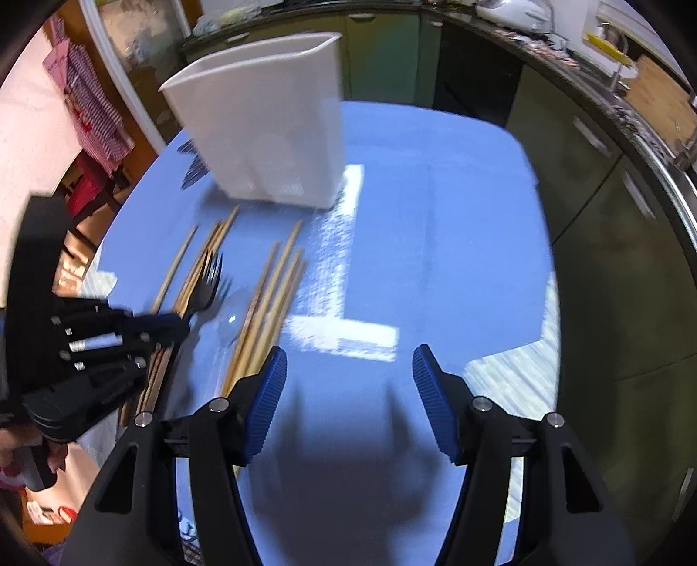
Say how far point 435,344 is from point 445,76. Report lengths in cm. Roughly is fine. 131
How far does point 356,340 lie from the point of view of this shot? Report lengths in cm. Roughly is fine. 20
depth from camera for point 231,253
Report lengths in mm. 245
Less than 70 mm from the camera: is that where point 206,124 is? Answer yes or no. No.
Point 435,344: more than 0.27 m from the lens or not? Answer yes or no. No.
